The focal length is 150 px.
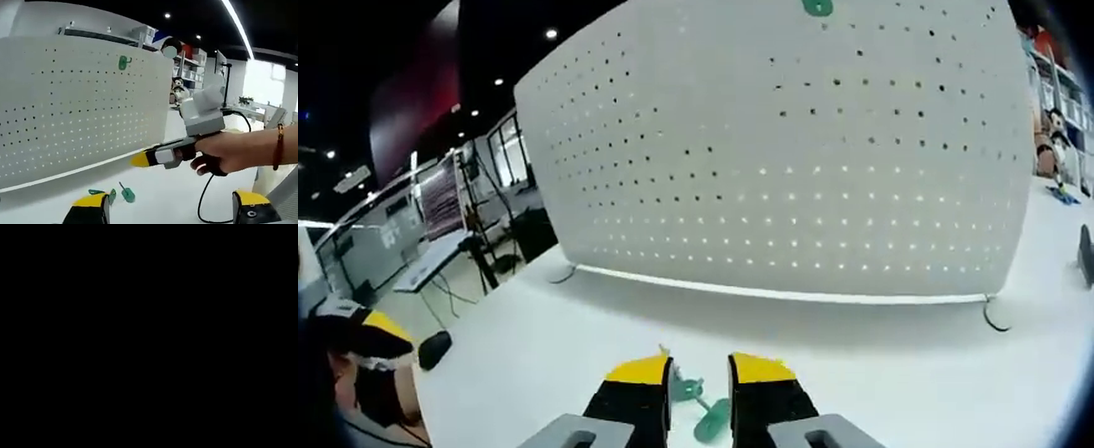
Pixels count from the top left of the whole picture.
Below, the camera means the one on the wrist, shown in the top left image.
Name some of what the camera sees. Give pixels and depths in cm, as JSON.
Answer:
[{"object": "mounting plate", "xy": [63, 109], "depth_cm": 32.3}]

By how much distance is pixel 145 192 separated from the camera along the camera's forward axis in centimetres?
32.3

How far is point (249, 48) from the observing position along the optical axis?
3.258 meters

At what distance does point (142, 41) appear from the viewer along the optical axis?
2.671 metres

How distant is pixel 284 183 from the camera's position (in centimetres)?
17.0

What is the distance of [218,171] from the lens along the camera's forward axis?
0.214 meters

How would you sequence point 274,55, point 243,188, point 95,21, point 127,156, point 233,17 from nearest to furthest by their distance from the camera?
point 243,188, point 127,156, point 233,17, point 95,21, point 274,55

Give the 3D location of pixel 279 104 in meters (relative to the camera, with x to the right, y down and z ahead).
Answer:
(4.562, -0.420, 3.549)

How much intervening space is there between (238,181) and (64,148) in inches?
20.95

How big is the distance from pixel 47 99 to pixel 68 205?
24.9cm

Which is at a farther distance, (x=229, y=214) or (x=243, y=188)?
(x=243, y=188)

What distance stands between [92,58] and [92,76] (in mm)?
50

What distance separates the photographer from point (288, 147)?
0.120 meters

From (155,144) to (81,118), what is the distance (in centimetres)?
34.7

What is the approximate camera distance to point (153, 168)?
0.439 m

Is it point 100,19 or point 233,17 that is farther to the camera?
point 100,19

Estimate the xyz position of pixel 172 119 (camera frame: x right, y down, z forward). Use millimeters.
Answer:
(179, 57, 1090)

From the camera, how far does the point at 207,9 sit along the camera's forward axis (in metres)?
2.543
